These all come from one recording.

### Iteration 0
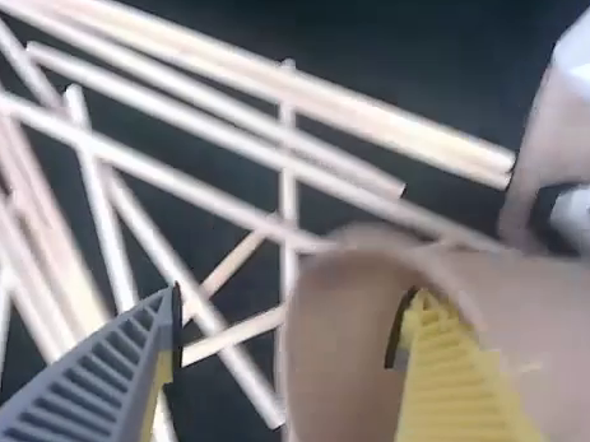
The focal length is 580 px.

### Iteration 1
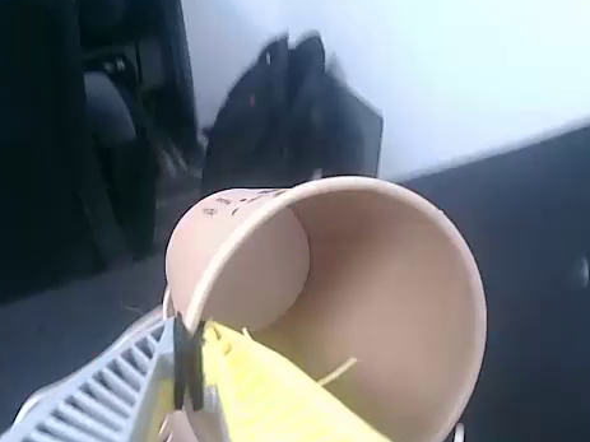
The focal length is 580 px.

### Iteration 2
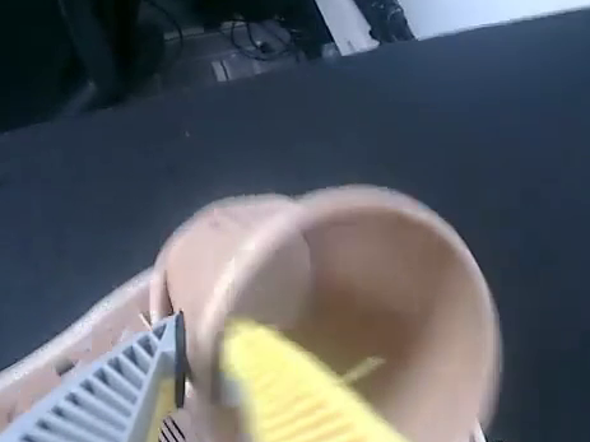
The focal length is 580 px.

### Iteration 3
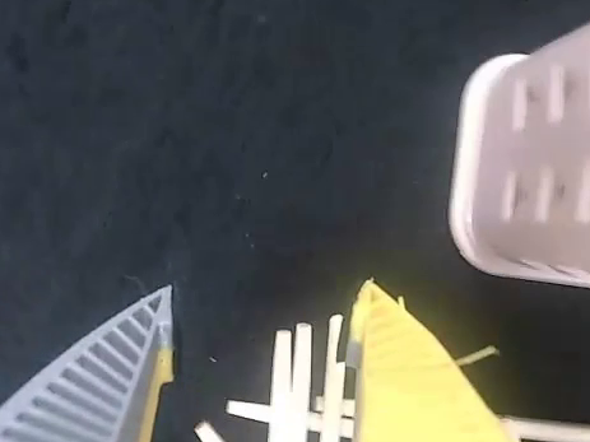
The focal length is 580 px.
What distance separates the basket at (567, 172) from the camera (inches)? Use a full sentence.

Seen from the camera, the basket at (567, 172) lies at a depth of 5.6 in.

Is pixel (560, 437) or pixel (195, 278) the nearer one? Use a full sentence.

Of pixel (560, 437) and pixel (195, 278), the one in front from the camera's view is pixel (195, 278).

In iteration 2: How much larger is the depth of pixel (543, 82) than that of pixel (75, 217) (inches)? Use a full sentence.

The extra depth of pixel (543, 82) over pixel (75, 217) is 3.4 in.

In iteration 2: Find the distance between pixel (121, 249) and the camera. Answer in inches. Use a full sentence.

The distance from the camera to pixel (121, 249) comes out to 15.0 in.

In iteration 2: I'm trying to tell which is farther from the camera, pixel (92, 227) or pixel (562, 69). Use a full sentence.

Between pixel (92, 227) and pixel (562, 69), the more distant from the lens is pixel (562, 69).

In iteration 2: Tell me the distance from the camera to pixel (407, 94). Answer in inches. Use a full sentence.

From the lens, pixel (407, 94) is about 18.2 in away.

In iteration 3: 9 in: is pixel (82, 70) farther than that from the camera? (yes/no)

No.

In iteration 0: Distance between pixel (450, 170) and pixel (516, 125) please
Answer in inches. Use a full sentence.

Pixel (450, 170) and pixel (516, 125) are 1.0 in apart.

